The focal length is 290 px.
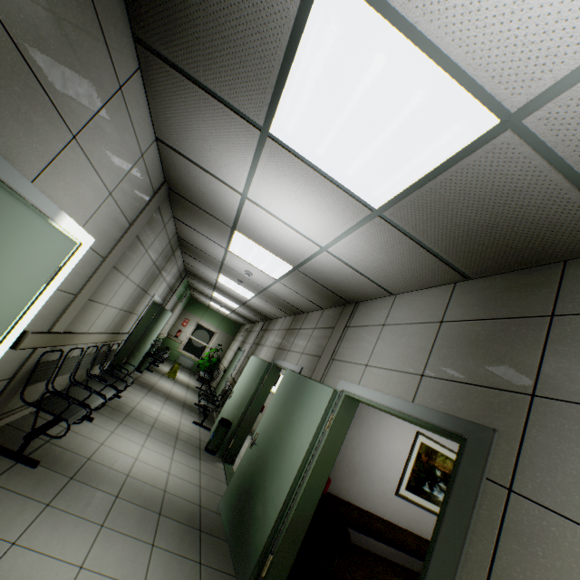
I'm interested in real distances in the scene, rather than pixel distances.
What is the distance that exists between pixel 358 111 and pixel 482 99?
1.88ft

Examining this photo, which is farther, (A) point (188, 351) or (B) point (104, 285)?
(A) point (188, 351)

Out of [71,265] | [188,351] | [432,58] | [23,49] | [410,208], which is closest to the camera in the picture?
[432,58]

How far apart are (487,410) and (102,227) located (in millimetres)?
3500

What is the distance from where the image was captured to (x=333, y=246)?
300 centimetres

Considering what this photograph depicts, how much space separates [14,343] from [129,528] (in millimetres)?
2028

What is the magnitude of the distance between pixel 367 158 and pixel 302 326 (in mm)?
4345

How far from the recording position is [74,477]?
3.06 m

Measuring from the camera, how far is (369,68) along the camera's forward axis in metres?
1.35

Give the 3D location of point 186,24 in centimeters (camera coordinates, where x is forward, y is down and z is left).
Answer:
(160, -146, 57)

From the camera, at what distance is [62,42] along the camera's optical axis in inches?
58.1

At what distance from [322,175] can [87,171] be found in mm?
1776

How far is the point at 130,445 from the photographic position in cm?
435

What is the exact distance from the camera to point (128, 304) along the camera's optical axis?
5219mm

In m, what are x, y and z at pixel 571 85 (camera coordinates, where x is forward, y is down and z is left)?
(1.08, -0.76, -1.05)

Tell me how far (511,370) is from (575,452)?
1.65ft

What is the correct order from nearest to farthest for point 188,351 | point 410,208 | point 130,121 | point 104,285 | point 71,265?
point 410,208
point 130,121
point 71,265
point 104,285
point 188,351

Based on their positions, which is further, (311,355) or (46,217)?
(311,355)

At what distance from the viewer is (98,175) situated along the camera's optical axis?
2.34m

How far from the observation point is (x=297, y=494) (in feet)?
9.48

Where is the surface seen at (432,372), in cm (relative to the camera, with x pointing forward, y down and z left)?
(223, 64, -110)

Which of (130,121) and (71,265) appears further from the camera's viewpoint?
(71,265)

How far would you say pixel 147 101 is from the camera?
2389 mm
